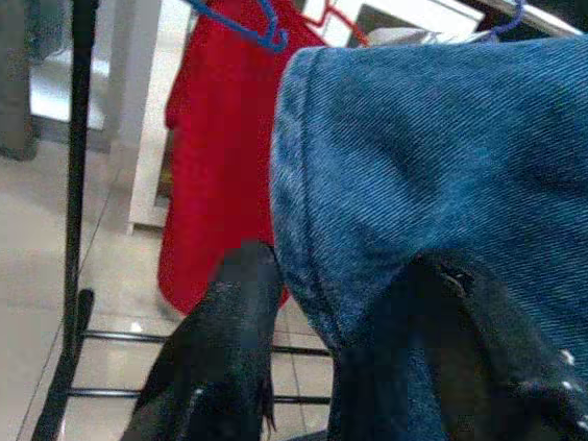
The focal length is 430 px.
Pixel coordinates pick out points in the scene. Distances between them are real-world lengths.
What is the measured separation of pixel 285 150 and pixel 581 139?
63mm

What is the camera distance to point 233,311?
70mm

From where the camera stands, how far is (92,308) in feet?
3.012

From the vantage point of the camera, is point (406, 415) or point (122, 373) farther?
point (122, 373)

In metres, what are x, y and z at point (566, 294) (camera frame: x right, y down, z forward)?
(0.058, 0.016, 0.087)

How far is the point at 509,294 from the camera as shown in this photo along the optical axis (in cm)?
7.1

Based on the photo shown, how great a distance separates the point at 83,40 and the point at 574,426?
0.617m

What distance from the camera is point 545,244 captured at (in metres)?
0.086

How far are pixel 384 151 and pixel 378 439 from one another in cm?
6.7

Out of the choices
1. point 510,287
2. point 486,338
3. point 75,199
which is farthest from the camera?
point 75,199

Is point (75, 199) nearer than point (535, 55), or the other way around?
point (535, 55)

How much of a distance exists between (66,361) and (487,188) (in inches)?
35.63

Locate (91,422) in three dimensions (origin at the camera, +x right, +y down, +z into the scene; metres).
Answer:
(-0.370, 0.370, 0.767)

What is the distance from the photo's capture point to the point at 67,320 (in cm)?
76.6

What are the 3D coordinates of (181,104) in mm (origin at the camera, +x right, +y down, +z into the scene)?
(-174, -180, 665)

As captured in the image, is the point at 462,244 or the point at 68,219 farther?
the point at 68,219

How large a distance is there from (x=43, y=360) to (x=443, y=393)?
93.8 cm

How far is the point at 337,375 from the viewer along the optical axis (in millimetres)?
106

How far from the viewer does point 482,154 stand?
8.5cm

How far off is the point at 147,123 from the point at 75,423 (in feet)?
2.019

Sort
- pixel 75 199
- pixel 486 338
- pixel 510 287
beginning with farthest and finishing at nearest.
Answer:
pixel 75 199 > pixel 510 287 > pixel 486 338

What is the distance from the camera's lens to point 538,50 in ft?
0.285

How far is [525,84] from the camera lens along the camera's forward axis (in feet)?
0.281
